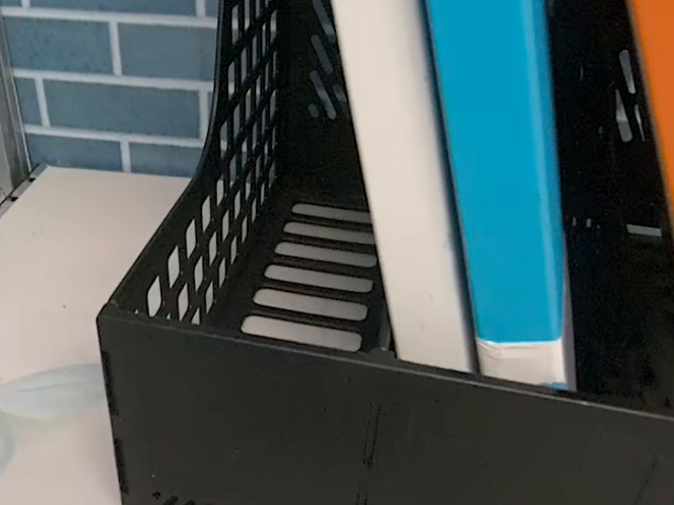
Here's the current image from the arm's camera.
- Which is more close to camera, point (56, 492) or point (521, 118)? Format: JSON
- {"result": "point (521, 118)"}
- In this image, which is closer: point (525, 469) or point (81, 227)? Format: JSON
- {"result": "point (525, 469)"}
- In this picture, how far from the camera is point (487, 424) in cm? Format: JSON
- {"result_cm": 19}
